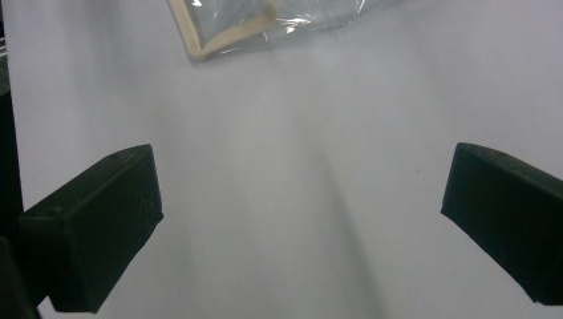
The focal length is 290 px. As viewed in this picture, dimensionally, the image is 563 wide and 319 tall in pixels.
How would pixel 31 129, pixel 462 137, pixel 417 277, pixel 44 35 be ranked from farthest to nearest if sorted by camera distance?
pixel 44 35 > pixel 31 129 > pixel 462 137 > pixel 417 277

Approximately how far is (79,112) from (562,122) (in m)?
0.329

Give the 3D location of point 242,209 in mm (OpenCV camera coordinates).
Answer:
(-24, 31, 182)

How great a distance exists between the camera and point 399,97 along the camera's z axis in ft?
0.645

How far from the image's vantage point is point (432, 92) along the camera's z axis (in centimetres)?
19.6

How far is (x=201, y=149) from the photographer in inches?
7.64

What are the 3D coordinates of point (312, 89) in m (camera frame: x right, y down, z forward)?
(0.022, -0.048, 0.202)

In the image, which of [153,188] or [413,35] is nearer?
[153,188]

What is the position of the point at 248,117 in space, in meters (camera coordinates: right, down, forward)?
(-0.022, -0.029, 0.199)

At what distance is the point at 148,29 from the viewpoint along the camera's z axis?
0.224 metres

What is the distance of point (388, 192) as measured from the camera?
17.9cm

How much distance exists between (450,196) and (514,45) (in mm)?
187

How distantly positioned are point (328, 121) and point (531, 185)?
13.6 centimetres

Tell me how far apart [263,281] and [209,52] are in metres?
0.158

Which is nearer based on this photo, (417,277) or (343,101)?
(417,277)

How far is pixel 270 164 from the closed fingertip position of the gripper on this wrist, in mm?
78

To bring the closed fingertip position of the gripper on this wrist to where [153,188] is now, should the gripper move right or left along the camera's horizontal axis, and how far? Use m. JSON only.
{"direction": "left", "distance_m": 0.046}

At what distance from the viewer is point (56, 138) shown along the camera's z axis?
0.204 m

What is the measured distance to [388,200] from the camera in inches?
7.00

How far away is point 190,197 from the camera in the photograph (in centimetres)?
18.5

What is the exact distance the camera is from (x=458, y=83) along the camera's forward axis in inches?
7.75

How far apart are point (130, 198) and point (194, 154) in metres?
0.123

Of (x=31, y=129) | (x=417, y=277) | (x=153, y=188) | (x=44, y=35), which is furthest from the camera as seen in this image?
(x=44, y=35)

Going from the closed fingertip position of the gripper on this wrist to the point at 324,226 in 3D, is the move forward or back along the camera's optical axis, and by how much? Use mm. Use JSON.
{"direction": "forward", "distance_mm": 63}

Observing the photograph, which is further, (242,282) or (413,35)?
(413,35)

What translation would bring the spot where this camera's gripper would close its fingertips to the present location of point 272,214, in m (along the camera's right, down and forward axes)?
(-0.014, 0.028, 0.067)

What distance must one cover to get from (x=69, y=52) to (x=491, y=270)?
327mm
